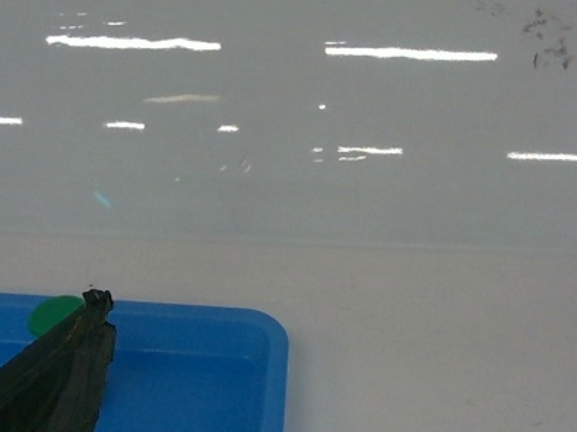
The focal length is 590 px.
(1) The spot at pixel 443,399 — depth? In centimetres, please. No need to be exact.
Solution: 43 centimetres
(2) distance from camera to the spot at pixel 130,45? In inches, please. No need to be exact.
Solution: 23 inches
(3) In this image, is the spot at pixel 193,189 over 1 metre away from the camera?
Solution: No
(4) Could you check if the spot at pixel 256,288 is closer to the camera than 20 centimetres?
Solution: No
